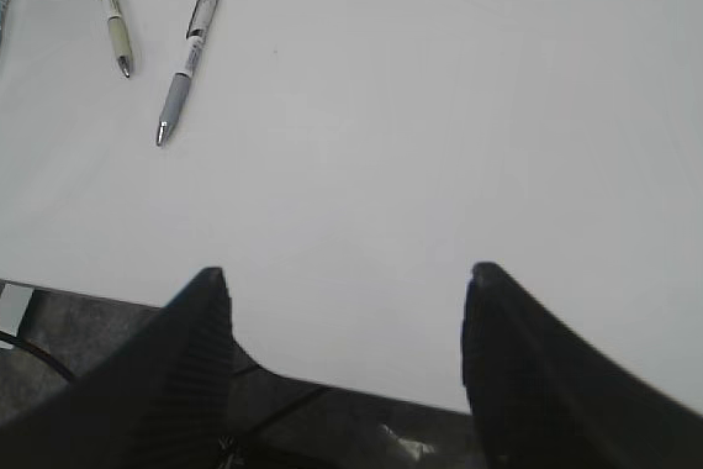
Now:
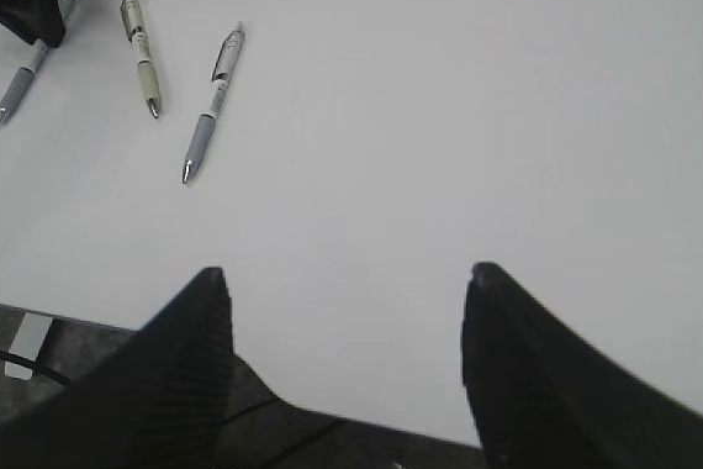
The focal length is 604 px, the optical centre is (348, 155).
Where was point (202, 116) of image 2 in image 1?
[177, 75]
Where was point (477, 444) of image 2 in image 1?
[467, 415]
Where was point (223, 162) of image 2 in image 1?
[200, 123]
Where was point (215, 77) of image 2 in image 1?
[190, 33]
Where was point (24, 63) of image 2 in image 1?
out of view
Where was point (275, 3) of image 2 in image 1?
out of view
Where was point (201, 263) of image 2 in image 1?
[178, 229]
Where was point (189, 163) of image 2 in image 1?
[163, 124]
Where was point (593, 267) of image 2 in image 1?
[587, 228]
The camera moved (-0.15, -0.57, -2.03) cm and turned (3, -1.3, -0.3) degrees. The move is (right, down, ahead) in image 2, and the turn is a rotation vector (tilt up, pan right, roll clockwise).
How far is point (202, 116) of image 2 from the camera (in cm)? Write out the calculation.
Match in image 1: (177, 75)
Lens distortion: small
Corrected for the turn = (177, 75) rotated by (-3, 1.3, 0.3) degrees = (193, 107)
Parallax in x = 193 − 202 = -9 px, too small to triangulate
Estimated depth ≈ 45.9 cm
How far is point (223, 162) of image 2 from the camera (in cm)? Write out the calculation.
Match in image 1: (200, 123)
Lens distortion: small
Corrected for the turn = (200, 123) rotated by (-3, 1.3, 0.3) degrees = (215, 154)
Parallax in x = 215 − 223 = -8 px, too small to triangulate
Estimated depth ≈ 44.8 cm
